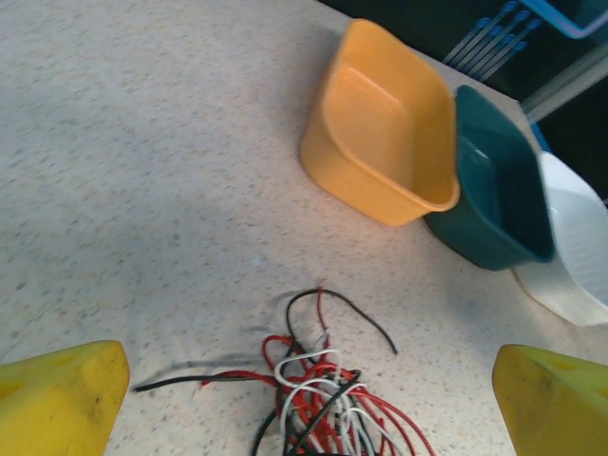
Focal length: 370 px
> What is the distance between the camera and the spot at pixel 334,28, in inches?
The spot at pixel 334,28 sits about 20.7 inches away.
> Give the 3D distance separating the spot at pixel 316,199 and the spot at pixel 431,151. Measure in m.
I'd say 0.171 metres.
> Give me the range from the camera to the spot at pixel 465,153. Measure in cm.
Around 54.9 centimetres.
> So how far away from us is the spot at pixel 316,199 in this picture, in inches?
14.0 inches.
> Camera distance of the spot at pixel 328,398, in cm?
Looks like 21.9 centimetres.
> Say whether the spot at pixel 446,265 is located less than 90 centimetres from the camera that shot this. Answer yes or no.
yes
